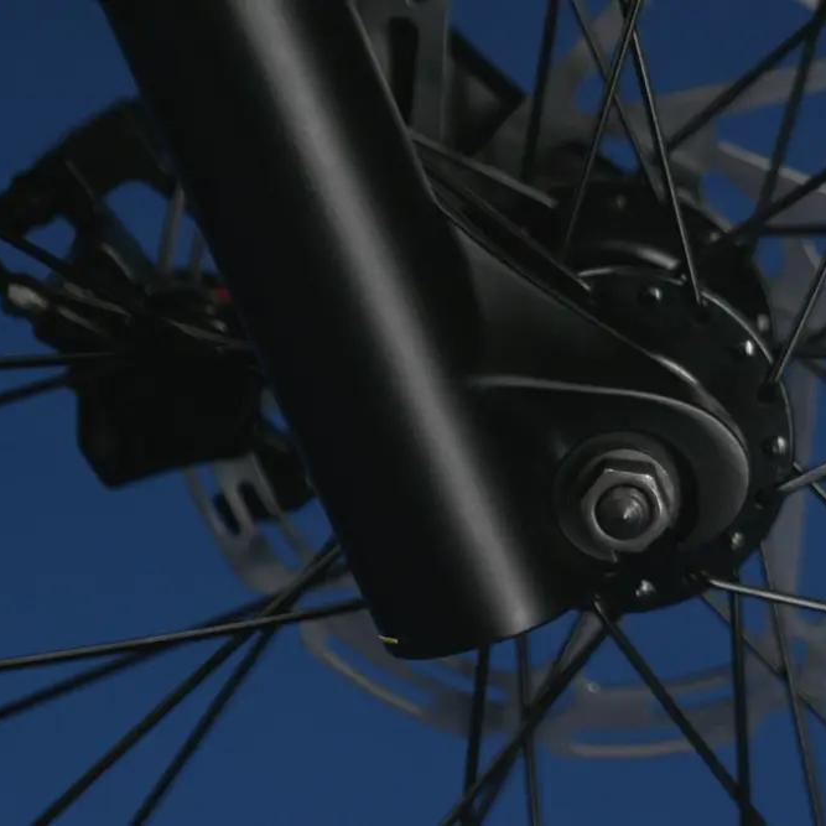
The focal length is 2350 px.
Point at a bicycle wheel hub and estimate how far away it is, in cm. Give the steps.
Position in the image: (707, 356)
Edge pixels: (648, 188), (678, 601)
Size in the image = √((678 − 648)² + (601 − 188)²) = 414 px
True size ≈ 7.2 cm
Depth = focal length × true size ÷ size in the image = 2350 × 7.2 ÷ 414 = 40.9 cm
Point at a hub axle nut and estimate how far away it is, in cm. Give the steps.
Position in the image: (628, 502)
Edge pixels: (614, 551), (642, 452)
Size in the image = √((642 − 614)² + (551 − 452)²) = 103 px
True size ≈ 1.7 cm
Depth = focal length × true size ÷ size in the image = 2350 × 1.7 ÷ 103 = 38.8 cm
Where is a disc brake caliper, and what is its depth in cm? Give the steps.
Position in the image: (140, 321)
Edge pixels: (51, 150), (263, 518)
Size in the image = √((263 − 51)² + (518 − 150)²) = 425 px
True size ≈ 8.5 cm
Depth = focal length × true size ÷ size in the image = 2350 × 8.5 ÷ 425 = 47.0 cm
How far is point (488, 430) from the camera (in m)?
0.378
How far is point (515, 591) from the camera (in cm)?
38.2
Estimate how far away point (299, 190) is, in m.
0.356
